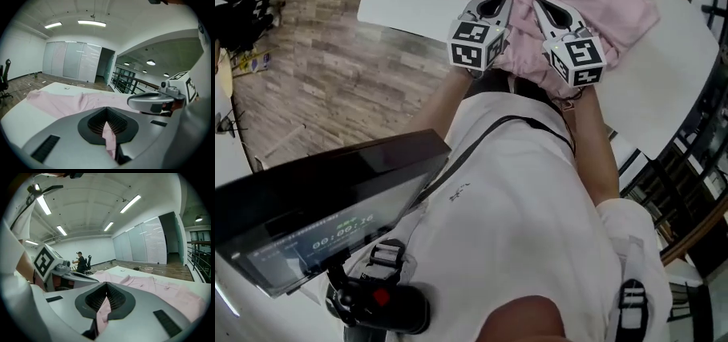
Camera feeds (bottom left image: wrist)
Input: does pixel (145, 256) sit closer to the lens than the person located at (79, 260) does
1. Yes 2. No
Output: 2
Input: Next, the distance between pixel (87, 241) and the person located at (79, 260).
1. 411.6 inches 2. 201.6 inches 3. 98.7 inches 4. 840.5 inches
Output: 3
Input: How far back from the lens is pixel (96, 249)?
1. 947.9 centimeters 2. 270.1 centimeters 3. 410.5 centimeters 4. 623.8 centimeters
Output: 3
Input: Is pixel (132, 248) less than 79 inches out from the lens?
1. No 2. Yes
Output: 1
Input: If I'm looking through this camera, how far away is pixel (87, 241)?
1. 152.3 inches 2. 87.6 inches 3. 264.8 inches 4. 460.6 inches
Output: 1
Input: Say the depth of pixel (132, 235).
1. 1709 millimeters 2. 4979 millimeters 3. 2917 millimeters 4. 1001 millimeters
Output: 3
